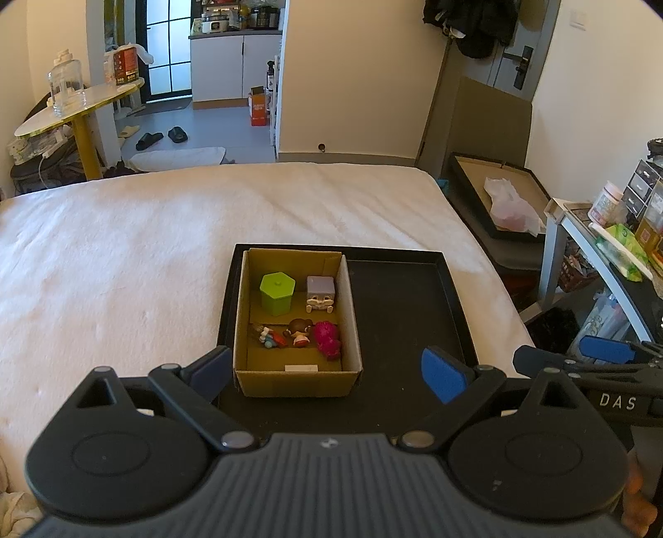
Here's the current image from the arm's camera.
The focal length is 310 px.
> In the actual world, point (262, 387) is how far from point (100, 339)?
32.4 cm.
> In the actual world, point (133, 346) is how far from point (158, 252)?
23.1 cm.
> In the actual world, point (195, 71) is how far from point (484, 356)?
307.8 cm.
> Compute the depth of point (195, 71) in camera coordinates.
221.7 cm.
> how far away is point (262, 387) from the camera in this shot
36.9 cm.
